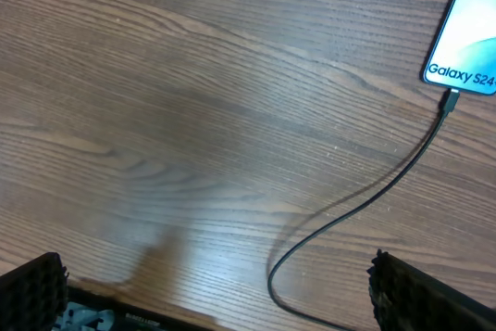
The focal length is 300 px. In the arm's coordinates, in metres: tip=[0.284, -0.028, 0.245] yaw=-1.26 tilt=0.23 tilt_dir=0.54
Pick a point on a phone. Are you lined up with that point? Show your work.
Phone: at (465, 67)
Where the gripper would land: (221, 143)
Gap right in the image ≈ 0.242 m
Gap up in the image ≈ 0.084 m
Image right, in the arm's axes = (cos(yaw), sin(yaw)) = (cos(-1.26), sin(-1.26)) = (0.306, -0.952)
Image up, in the arm's axes = (-sin(yaw), cos(yaw)) = (0.952, 0.306)
Move = gap right * image right + gap up * image up = 0.242 * (0.306, -0.952) + 0.084 * (0.952, 0.306) = (0.154, -0.205) m
Target = tip + move = (0.284, -0.028) + (0.154, -0.205) = (0.438, -0.233) m
Distance to move = sqrt(0.154^2 + (-0.205)^2) = 0.256 m
Lined up (within 0.02 m)? 0.256 >= 0.02, so no
